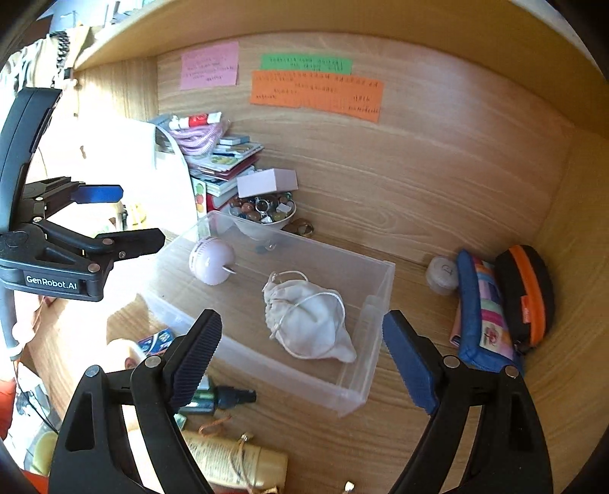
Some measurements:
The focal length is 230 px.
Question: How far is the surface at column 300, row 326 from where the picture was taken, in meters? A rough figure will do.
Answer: That's 0.22 m.

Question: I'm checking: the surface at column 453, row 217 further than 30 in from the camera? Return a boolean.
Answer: False

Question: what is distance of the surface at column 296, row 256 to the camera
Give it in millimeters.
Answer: Its depth is about 305 mm.

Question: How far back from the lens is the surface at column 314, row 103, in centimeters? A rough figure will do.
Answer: Looks like 30 cm.

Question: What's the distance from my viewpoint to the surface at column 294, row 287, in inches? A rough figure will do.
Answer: Looks like 10 in.

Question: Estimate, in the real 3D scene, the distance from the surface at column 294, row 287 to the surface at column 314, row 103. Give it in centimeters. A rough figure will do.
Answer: I'd say 26 cm.

